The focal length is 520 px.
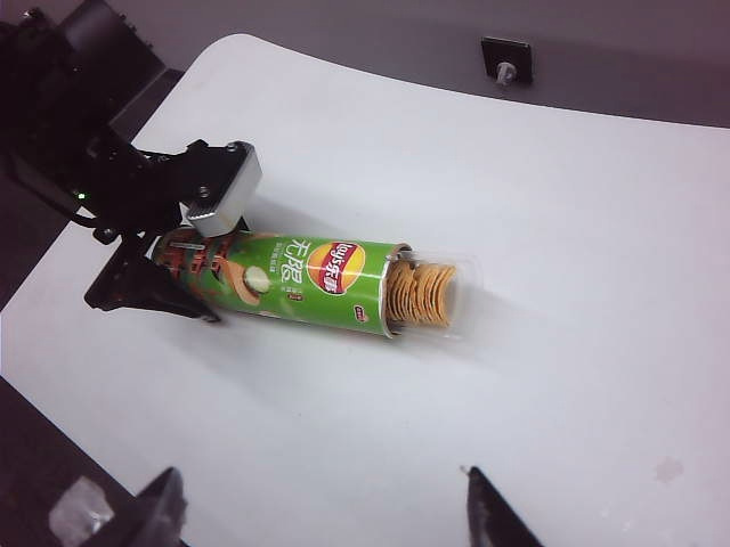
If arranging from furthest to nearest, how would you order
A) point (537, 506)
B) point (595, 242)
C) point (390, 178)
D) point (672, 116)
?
1. point (672, 116)
2. point (390, 178)
3. point (595, 242)
4. point (537, 506)

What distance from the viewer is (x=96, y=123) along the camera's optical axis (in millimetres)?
347

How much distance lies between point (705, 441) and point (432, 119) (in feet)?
1.111

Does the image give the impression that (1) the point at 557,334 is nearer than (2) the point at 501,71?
Yes

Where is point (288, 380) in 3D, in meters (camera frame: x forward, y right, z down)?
(0.411, -0.066, 0.086)

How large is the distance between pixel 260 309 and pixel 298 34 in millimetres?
1030

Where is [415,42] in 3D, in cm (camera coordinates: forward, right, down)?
(102.4, 8.7, -45.1)

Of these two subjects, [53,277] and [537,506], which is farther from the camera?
[53,277]

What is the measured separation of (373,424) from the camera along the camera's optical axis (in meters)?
0.373

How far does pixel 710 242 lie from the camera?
36.2 cm

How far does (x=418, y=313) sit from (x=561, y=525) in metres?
0.155

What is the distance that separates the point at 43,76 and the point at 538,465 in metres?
0.390

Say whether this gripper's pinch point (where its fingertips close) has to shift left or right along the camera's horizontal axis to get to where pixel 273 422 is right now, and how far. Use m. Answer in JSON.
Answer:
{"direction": "left", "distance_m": 0.066}

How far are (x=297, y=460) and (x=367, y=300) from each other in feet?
0.431

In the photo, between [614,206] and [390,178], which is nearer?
[614,206]

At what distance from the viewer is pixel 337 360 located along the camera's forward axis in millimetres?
406

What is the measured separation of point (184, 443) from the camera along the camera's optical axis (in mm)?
413

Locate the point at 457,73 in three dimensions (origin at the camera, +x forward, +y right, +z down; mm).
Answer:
(1030, 171, -393)

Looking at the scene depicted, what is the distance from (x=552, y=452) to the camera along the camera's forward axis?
1.084ft

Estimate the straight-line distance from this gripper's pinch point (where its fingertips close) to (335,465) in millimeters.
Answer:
289

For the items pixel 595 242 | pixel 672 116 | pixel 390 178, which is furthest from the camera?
pixel 672 116

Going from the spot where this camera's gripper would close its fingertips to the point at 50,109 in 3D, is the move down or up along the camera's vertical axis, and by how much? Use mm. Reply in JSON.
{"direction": "up", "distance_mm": 139}

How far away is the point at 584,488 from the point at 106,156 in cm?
37.9

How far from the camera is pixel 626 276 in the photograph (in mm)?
369

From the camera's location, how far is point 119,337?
1.594 ft

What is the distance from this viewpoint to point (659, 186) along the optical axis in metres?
0.392

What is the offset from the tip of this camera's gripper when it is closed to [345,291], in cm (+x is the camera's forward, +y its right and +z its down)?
(26.1, -0.9, -2.4)
